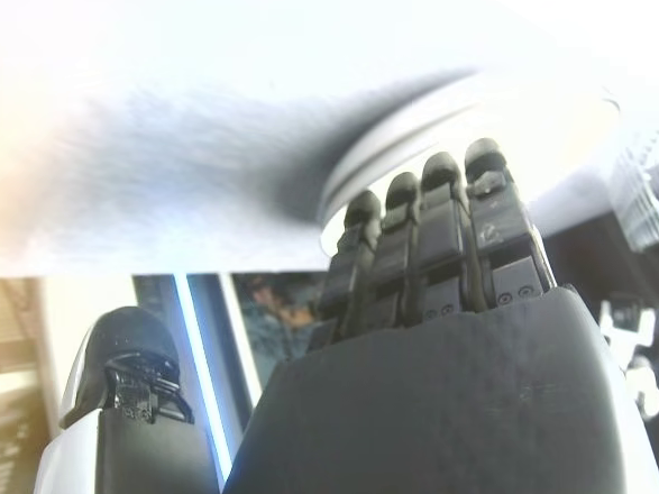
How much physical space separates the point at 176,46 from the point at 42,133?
0.197 ft

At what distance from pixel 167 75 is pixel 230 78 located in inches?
0.83

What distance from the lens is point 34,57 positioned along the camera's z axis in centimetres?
11.4

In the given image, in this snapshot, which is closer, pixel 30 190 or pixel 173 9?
pixel 173 9

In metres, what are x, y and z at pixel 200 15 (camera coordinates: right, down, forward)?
(-0.038, -0.069, 0.118)

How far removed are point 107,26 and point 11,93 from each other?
0.128 ft

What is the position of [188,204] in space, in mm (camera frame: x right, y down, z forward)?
(-80, -23, 221)

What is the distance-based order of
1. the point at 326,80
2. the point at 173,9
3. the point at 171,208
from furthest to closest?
the point at 171,208 > the point at 326,80 > the point at 173,9

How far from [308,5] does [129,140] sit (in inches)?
3.45

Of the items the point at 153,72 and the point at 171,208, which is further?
the point at 171,208

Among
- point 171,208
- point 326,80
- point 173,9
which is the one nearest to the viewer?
point 173,9

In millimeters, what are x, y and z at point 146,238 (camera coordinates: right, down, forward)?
(-114, -5, 244)

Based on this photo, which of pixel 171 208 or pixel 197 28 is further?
pixel 171 208

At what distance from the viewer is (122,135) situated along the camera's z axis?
15.5 cm

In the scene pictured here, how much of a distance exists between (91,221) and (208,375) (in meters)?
0.422

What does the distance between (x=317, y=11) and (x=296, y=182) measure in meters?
0.114

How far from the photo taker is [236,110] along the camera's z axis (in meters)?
0.161

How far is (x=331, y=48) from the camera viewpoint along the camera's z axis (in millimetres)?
145

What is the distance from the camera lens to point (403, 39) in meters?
0.151

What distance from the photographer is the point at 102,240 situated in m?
0.230

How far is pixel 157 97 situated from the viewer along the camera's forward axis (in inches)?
5.60

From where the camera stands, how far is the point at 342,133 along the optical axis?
199 millimetres

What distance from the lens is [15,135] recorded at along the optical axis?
0.453 ft
